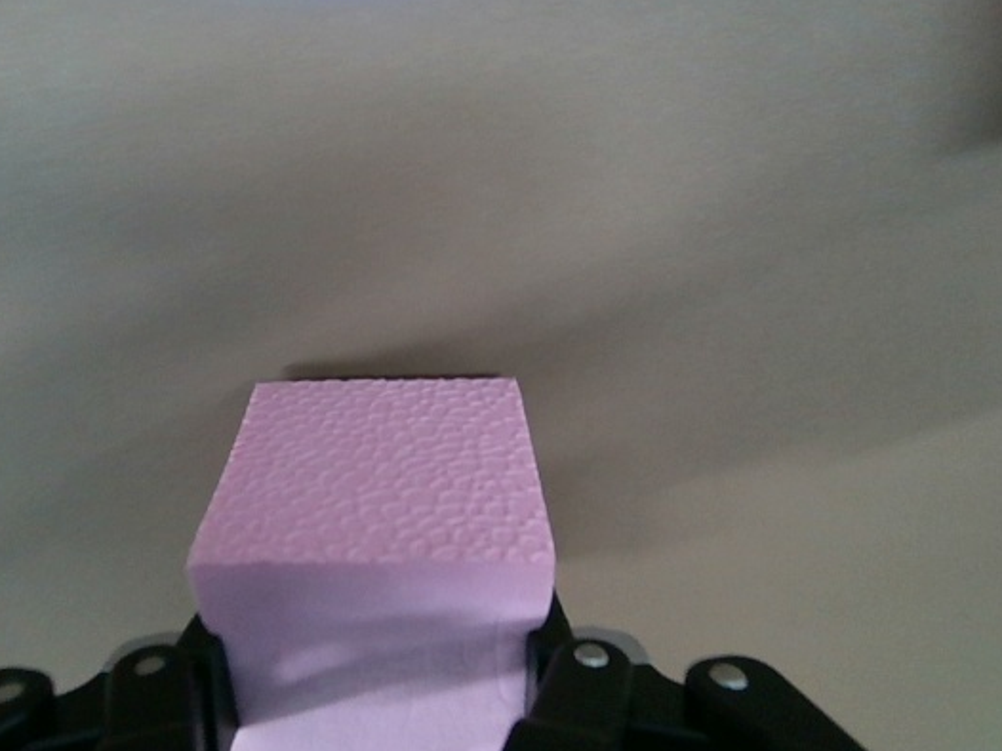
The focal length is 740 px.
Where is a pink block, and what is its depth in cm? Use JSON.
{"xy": [370, 568], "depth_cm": 11.5}
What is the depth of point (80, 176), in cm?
15.9
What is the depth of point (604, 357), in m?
0.18
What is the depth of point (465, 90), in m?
0.15
